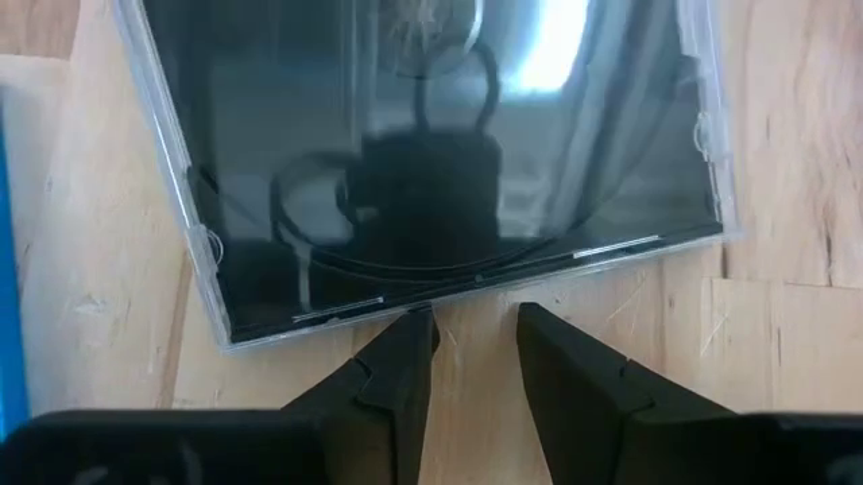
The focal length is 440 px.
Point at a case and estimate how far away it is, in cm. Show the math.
Position in the image: (429, 150)
Opposite edges: (165, 175), (724, 102)
Size in the image = sqrt((724 - 165)**2 + (175 - 102)**2) = 564 px
Physical size ~ 13.0 cm
Depth = focal length * physical size / size in the image = 440 * 13.0 / 564 = 10.1 cm
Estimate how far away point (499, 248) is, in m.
0.099
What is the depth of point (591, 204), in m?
0.099
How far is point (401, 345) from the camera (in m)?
0.080
